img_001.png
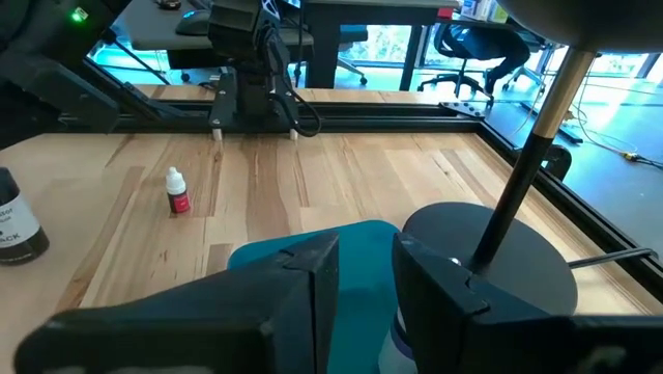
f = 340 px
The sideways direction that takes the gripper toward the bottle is left.
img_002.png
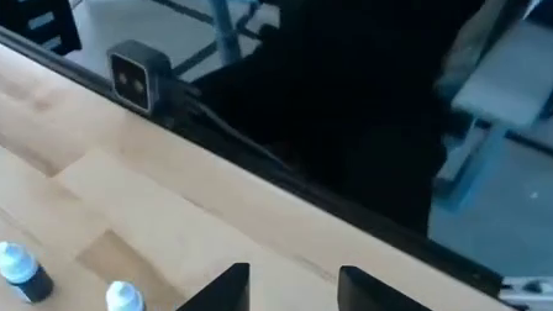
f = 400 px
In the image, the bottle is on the left.
